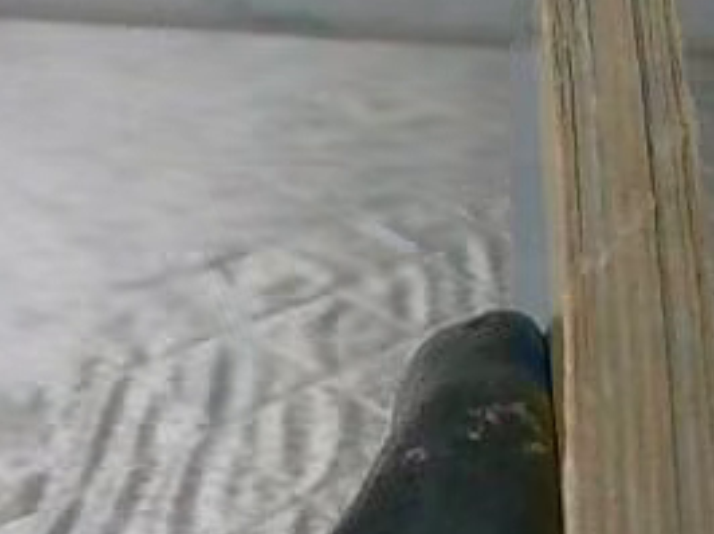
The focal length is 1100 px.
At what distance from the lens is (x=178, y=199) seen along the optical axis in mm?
1065

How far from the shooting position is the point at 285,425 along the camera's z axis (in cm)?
77.0

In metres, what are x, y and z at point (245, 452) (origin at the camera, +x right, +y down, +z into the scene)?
(-0.072, 0.124, 0.747)

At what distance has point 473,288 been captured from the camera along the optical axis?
36.71 inches

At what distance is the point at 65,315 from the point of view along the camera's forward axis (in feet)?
2.92

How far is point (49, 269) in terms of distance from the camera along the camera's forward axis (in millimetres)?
953

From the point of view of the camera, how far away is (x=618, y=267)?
69 millimetres

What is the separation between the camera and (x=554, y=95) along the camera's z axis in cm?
8.3

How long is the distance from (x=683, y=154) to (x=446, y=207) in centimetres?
99.3

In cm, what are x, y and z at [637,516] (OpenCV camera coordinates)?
(1.6, 1.4, 6.1)

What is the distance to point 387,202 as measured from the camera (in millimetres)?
1068

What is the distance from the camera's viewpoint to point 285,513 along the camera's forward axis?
2.273ft

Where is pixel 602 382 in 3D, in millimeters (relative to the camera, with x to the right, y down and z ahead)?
(15, 7, 65)

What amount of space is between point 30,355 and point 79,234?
0.18 metres

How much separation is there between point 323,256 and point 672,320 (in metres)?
0.91

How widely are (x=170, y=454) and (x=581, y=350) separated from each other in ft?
2.30
